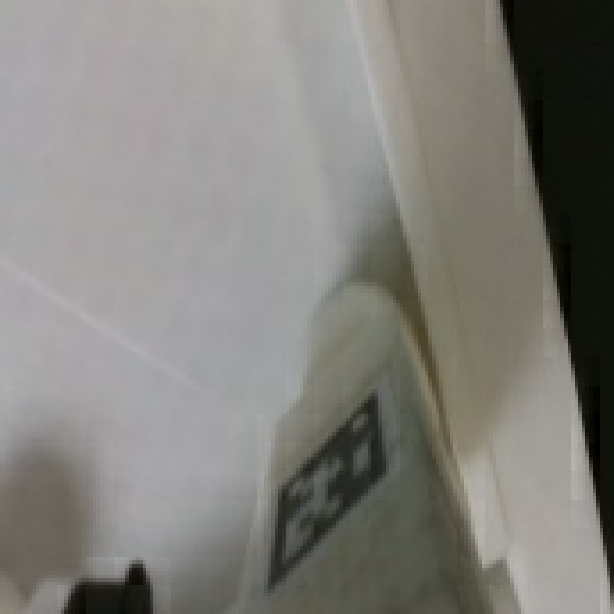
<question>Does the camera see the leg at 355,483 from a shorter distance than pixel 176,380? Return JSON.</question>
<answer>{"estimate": true}</answer>
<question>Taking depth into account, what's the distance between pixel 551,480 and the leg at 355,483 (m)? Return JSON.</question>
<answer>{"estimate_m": 0.063}</answer>
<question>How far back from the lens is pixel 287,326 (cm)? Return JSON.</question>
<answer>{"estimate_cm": 15.0}</answer>
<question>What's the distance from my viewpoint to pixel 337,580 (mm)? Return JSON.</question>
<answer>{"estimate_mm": 73}</answer>
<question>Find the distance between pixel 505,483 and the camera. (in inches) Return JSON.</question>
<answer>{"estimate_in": 4.9}</answer>
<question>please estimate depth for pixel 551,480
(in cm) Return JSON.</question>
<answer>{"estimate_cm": 12.5}</answer>
